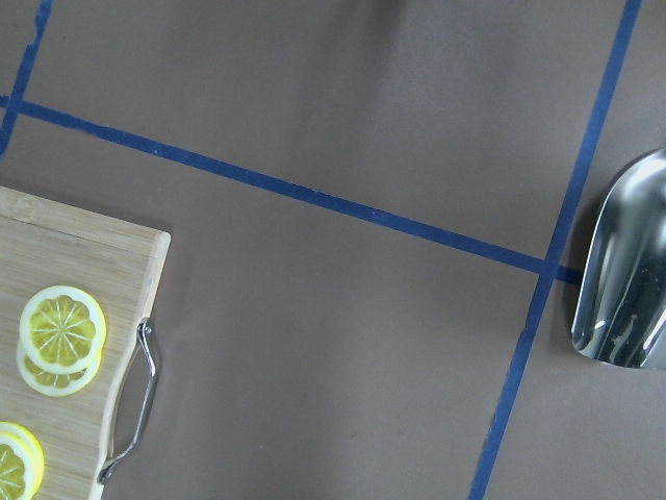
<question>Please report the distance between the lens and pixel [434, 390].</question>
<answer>33.3 centimetres</answer>
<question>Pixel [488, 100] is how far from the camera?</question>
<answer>33.4 centimetres</answer>
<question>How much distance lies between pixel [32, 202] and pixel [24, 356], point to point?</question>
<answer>10.6 centimetres</answer>
